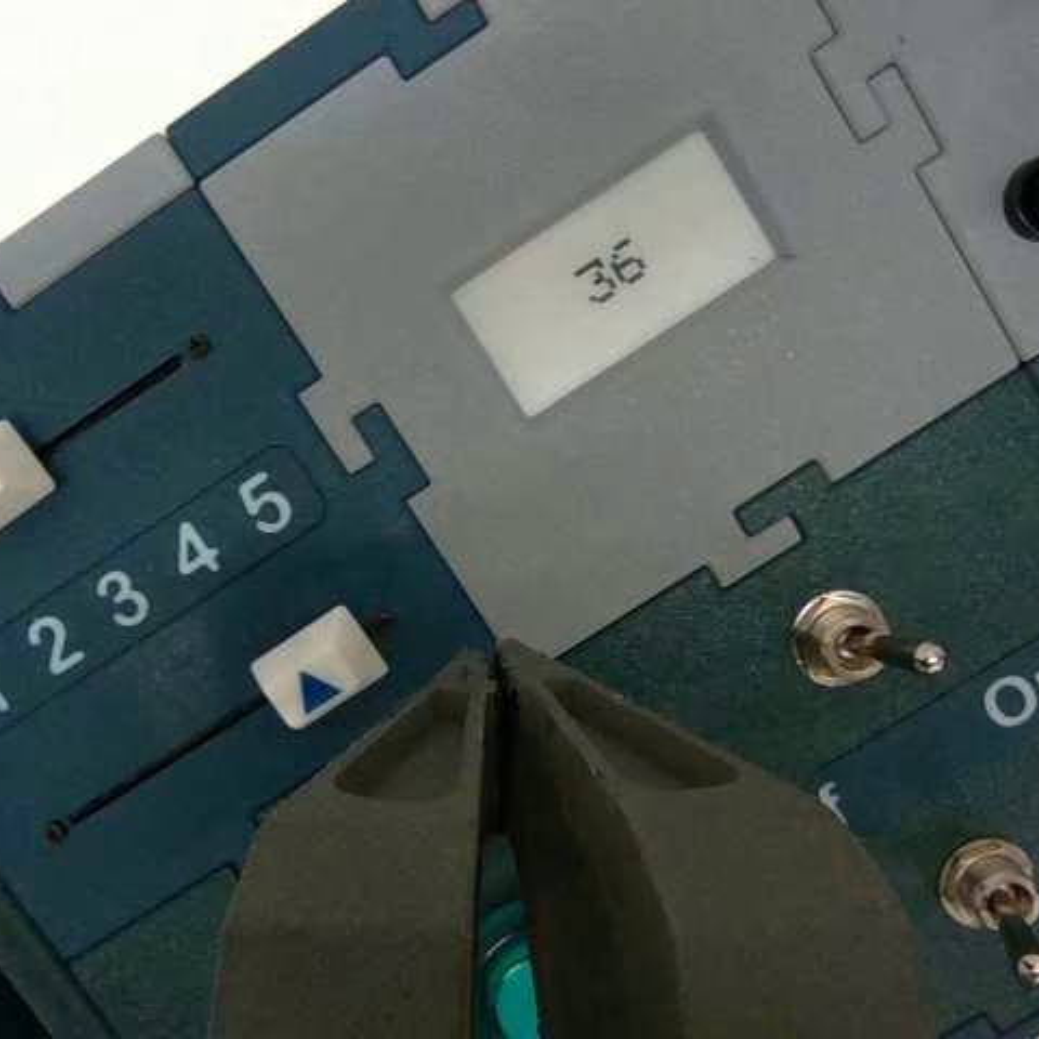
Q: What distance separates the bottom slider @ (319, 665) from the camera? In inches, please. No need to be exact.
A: I'd estimate 6 inches.
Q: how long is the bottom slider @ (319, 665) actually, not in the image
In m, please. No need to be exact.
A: around 0.02 metres
